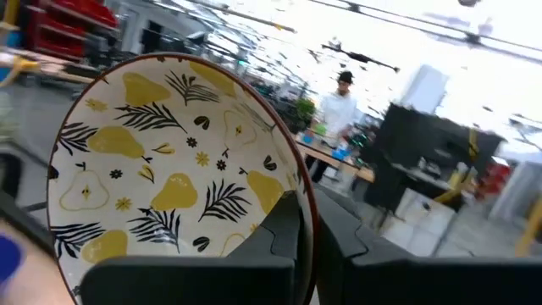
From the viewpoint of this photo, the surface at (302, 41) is 12.4 ft away.
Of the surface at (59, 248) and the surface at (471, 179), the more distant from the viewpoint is the surface at (471, 179).
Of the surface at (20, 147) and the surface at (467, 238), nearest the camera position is the surface at (20, 147).
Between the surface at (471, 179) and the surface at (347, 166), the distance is 3.3 ft.
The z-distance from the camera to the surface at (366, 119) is 10.3 ft.
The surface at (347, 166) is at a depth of 7.8 ft.
